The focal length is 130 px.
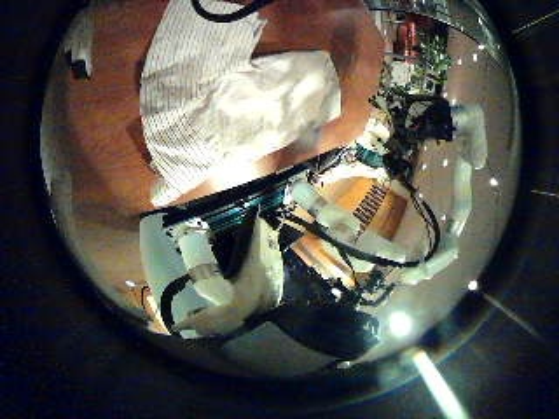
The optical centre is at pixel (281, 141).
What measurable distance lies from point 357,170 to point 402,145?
1.023 metres

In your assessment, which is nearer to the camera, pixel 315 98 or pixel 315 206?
pixel 315 98

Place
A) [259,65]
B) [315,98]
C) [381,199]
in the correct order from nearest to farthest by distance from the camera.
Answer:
[259,65] < [315,98] < [381,199]

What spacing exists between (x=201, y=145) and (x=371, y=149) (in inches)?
50.21

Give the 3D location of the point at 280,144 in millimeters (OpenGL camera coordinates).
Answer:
(-2, -6, -286)

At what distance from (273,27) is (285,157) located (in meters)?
0.304

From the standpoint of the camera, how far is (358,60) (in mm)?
397

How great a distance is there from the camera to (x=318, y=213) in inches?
17.54

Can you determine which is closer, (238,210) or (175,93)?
(175,93)

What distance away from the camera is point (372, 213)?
4.076m

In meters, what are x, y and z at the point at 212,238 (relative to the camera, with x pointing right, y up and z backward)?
(-0.248, -0.349, -0.369)

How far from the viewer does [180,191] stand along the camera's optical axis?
129 mm

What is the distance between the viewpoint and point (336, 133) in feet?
1.636

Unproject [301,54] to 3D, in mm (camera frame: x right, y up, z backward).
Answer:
(38, 167, -226)

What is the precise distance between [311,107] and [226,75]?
215mm

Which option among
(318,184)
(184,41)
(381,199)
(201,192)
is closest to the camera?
(184,41)

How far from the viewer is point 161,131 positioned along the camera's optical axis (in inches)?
4.14

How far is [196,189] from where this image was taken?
225mm

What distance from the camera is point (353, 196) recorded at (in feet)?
15.944

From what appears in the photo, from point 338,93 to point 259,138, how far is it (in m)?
0.263

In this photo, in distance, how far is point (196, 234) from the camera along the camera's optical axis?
0.296 metres

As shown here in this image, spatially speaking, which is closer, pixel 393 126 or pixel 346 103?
pixel 393 126

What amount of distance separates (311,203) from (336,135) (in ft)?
0.939
